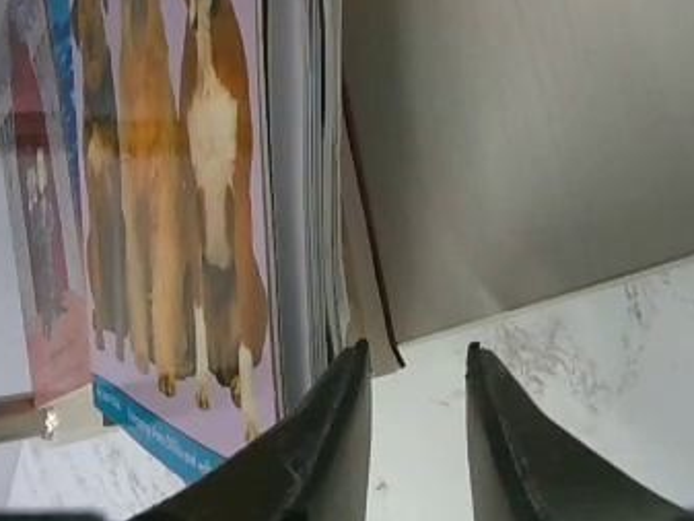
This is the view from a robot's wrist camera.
the point at (509, 493) to the point at (604, 256) straight line (cm): 6.2
real distance the point at (1, 178) to the point at (299, 388) (cm): 41.8
camera distance the point at (1, 178) minus the point at (618, 396) (cm): 31.4
estimated 3D distance, the point at (618, 396) to the point at (458, 390) (cm): 6.6
the point at (458, 390) distance to camera (cm): 27.2
deeper object, the point at (307, 221) vs the point at (604, 256): point at (307, 221)
greater camera distance (the point at (509, 493), the point at (299, 388)): point at (299, 388)
